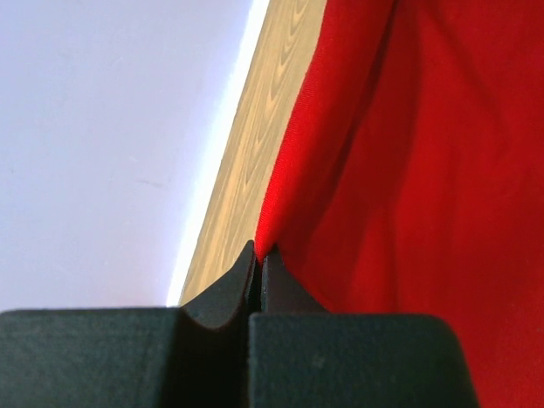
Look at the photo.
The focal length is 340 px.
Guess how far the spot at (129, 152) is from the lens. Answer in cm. 38.6 cm.
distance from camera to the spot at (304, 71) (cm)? 31.5 cm.
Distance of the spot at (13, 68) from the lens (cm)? 30.6 cm.
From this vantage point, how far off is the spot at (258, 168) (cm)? 35.1 cm.
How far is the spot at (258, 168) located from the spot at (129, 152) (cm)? 15.2 cm.
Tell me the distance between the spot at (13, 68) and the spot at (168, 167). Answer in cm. 17.0 cm.
